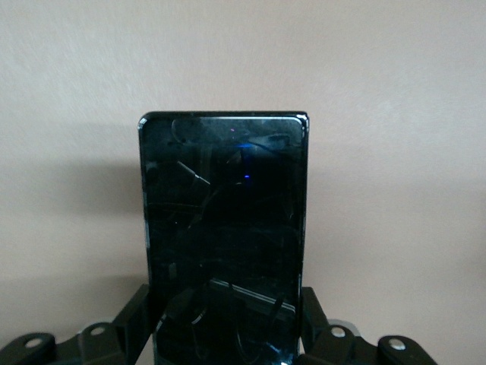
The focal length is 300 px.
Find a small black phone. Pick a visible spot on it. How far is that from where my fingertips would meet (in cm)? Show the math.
Where the fingertips would meet: pixel (226, 297), depth ≈ 16.4 cm
Small black phone: pixel (225, 172), depth ≈ 11.8 cm
Ahead = object depth - fingertip depth = 11.8 - 16.4 = -4.6 cm
Right of the fingertips ≈ 0.2 cm
Down from the fingertips ≈ -6.7 cm
Total distance = sqrt(ahead^2 + right^2 + down^2) = sqrt((-4.6)^2 + 0.2^2 + (-6.7)^2) = 8.1 cm
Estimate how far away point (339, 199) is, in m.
0.215
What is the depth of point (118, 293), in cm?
17.8
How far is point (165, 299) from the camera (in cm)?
12.9
